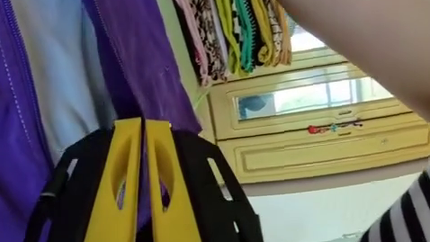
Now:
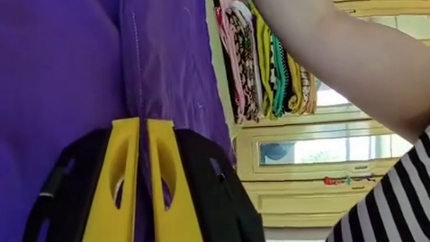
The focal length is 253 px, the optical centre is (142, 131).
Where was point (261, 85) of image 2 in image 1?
[224, 37]
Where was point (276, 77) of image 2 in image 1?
[241, 27]
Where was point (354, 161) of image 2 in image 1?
[337, 106]
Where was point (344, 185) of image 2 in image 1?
[330, 133]
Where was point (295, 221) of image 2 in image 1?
[281, 175]
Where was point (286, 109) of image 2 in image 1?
[257, 62]
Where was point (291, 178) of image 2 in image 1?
[273, 131]
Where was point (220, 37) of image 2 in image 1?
out of view
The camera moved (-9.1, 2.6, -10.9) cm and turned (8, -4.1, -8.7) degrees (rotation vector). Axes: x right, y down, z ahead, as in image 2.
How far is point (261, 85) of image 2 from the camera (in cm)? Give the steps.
In image 1: (224, 37)
Lens distortion: too large to triangulate
Estimated depth ≈ 85.7 cm
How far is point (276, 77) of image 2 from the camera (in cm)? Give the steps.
In image 1: (241, 27)
Lens distortion: too large to triangulate
Estimated depth ≈ 83.2 cm
